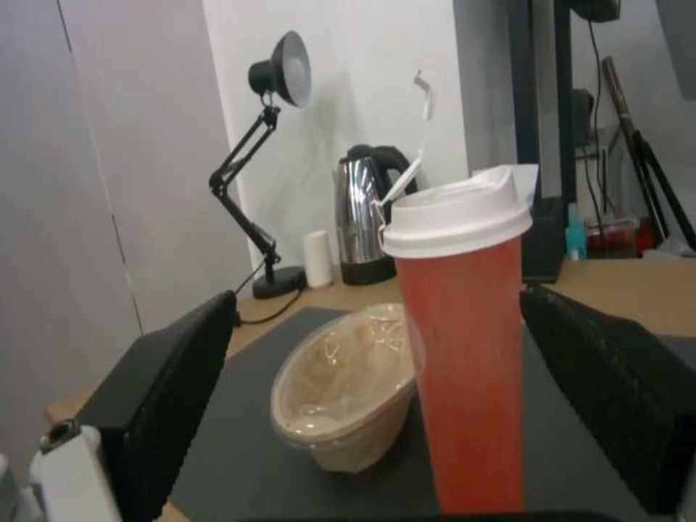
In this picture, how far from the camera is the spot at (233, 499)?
333 mm
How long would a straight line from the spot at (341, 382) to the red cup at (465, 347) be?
222 mm
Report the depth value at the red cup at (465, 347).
194 mm
